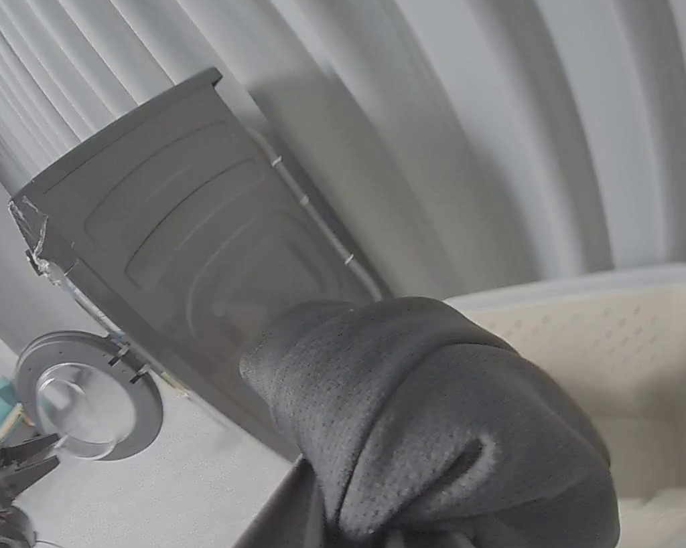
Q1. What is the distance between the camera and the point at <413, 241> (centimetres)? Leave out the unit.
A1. 85.5

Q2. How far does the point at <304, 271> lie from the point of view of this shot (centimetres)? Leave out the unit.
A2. 64.7

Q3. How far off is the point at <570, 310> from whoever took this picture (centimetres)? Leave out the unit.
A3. 40.0

